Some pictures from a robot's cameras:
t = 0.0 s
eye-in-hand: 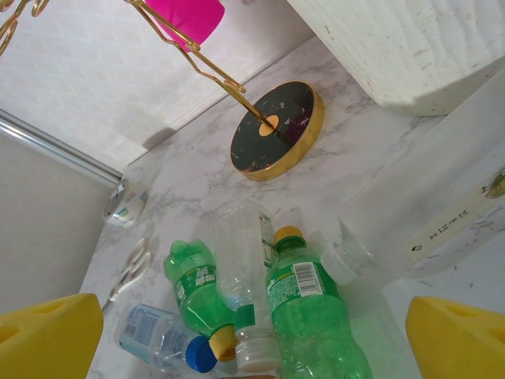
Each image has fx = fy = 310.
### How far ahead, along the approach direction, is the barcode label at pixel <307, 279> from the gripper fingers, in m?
0.123

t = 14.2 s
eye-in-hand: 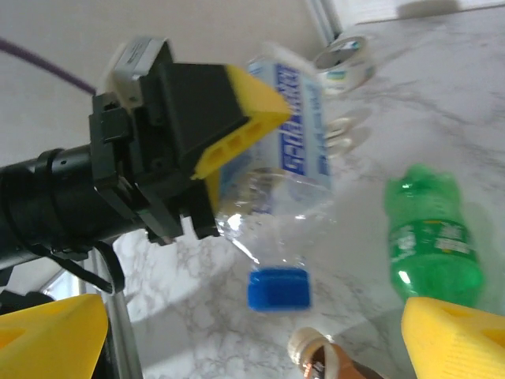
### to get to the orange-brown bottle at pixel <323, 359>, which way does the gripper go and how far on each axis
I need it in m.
right: 0.051, then down: 0.135, then forward: 0.086

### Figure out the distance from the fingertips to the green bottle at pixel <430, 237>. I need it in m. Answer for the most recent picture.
0.180

